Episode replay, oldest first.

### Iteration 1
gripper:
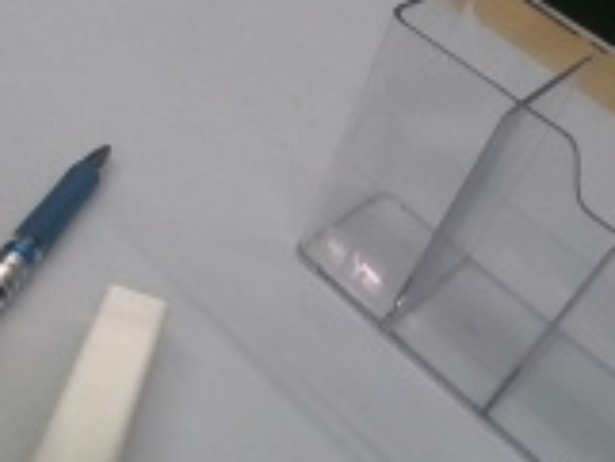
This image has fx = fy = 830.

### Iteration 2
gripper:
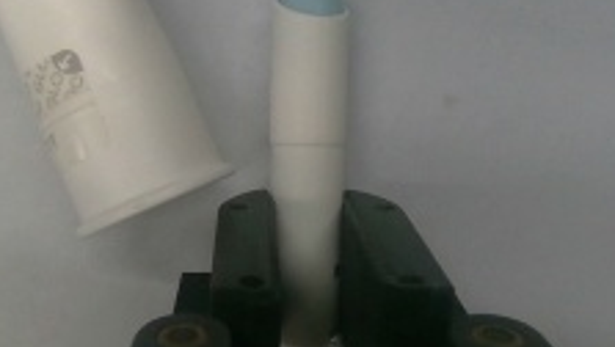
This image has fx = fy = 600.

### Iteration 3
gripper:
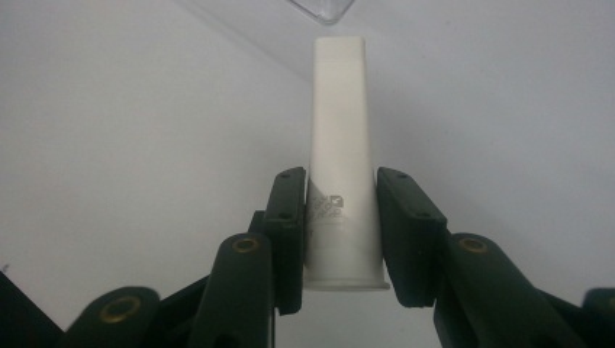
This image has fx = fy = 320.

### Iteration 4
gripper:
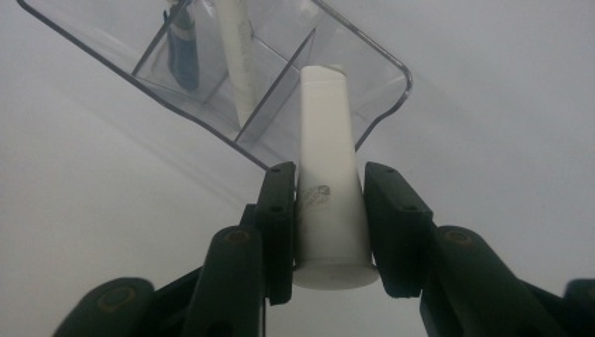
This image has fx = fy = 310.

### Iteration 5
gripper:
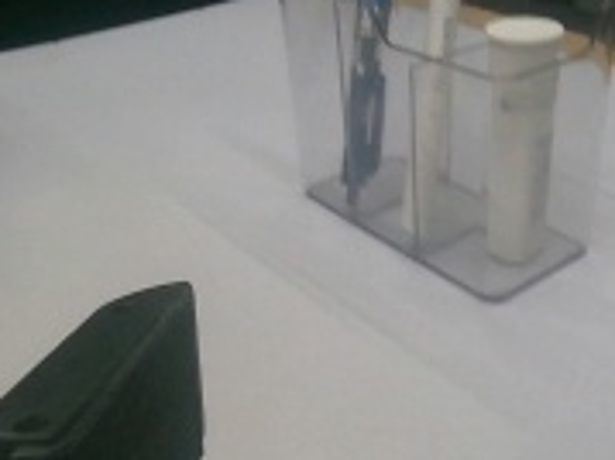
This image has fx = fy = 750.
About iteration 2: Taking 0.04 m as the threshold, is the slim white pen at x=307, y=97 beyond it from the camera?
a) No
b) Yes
b) Yes

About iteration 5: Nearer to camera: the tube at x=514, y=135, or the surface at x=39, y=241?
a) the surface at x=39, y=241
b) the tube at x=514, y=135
b) the tube at x=514, y=135

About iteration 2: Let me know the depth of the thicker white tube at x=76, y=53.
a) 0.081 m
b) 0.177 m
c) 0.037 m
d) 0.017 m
a) 0.081 m

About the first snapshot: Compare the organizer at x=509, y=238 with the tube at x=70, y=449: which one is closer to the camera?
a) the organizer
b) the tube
b) the tube

